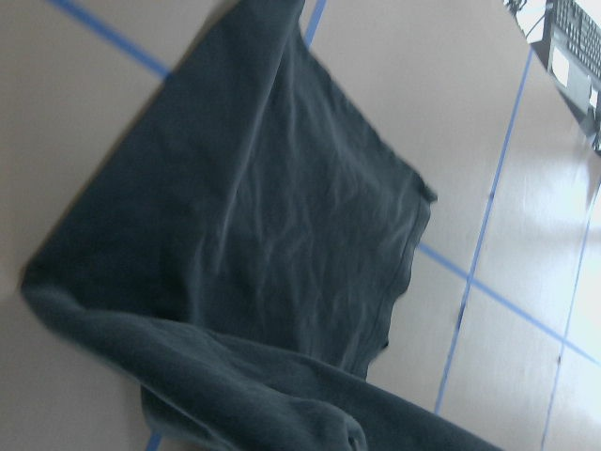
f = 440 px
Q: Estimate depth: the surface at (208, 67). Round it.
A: Around 14 in.
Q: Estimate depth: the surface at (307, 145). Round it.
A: Around 17 in.
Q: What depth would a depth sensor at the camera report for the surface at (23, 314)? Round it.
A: Around 11 in.
